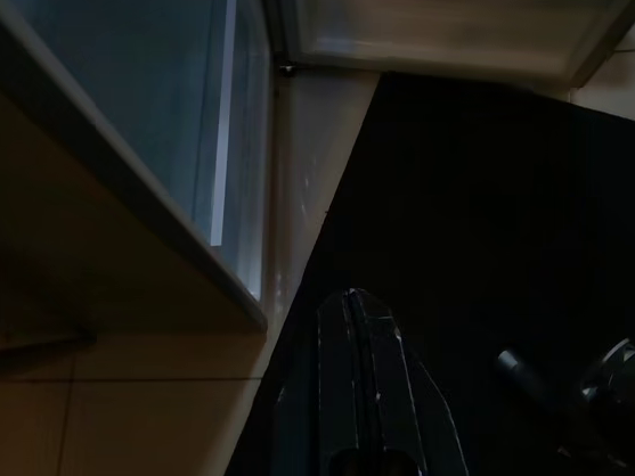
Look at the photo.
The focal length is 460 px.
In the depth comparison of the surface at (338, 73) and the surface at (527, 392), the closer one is the surface at (527, 392).
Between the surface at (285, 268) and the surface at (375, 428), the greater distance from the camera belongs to the surface at (285, 268).
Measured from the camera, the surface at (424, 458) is 64 millimeters away.
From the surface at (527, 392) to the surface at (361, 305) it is 662 millimeters.
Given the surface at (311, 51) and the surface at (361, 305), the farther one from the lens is the surface at (311, 51).
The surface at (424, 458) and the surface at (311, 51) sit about 844 millimeters from each other.
